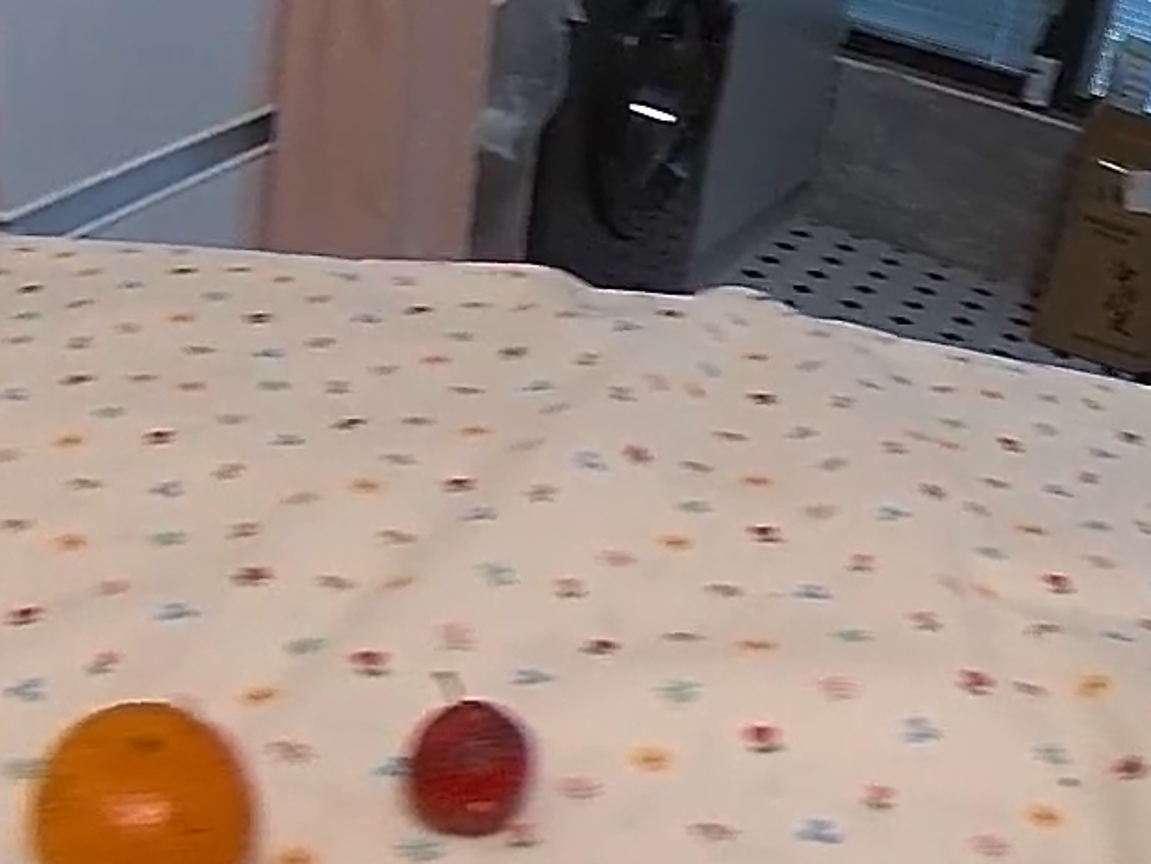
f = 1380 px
Of the small orange fruit at pixel <139, 800> and the glossy red fruit at pixel <469, 759>, the smaller one in real life is the glossy red fruit.
Centring the small orange fruit at pixel <139, 800> horizontally in the photo means moving it to the right.
Compared with the glossy red fruit at pixel <469, 759>, the small orange fruit at pixel <139, 800> sits to the left in the photo.
